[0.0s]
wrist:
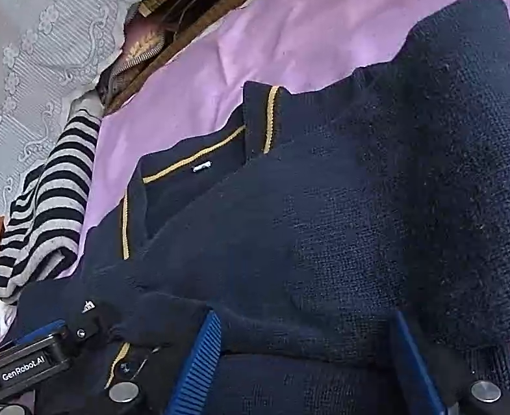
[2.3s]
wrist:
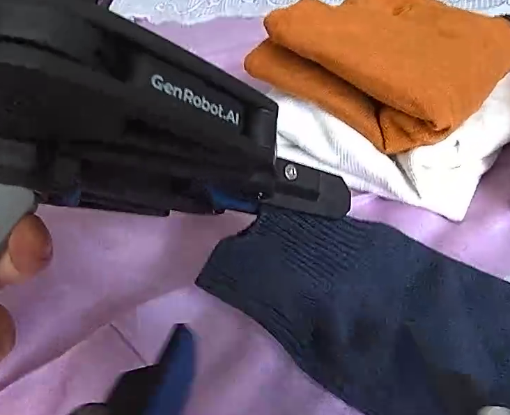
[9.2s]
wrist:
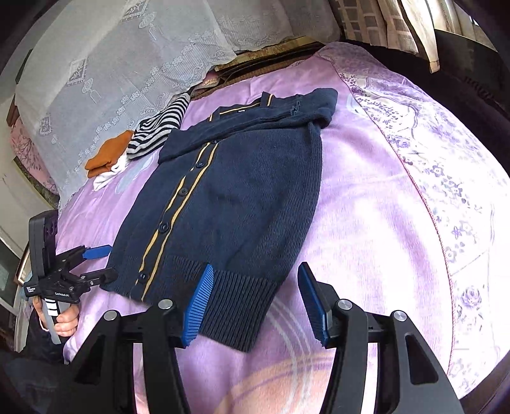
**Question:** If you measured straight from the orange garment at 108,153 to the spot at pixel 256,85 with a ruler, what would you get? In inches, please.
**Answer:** Close to 20.9 inches.

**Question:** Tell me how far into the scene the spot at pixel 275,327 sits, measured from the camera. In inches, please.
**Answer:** Close to 4.6 inches.

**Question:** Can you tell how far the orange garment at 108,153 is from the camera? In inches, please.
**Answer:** About 19.9 inches.

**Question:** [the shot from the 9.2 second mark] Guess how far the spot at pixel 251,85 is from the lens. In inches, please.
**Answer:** That's 18.1 inches.

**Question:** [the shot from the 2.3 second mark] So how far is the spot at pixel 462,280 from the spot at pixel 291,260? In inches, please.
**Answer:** Just about 3.5 inches.

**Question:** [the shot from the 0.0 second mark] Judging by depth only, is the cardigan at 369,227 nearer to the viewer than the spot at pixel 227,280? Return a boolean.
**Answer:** true

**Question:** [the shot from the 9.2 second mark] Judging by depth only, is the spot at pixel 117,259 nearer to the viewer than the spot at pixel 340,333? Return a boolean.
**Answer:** false

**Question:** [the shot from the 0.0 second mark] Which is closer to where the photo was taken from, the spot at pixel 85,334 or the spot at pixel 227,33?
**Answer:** Going with the spot at pixel 85,334.

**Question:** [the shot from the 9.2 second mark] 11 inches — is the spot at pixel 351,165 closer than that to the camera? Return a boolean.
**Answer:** true

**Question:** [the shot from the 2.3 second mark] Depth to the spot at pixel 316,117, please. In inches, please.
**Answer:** It's 11.8 inches away.

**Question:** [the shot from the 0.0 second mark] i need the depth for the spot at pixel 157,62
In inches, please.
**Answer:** 24.1 inches or so.

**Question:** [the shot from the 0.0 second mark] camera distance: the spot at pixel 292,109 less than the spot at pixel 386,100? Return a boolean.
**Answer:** false

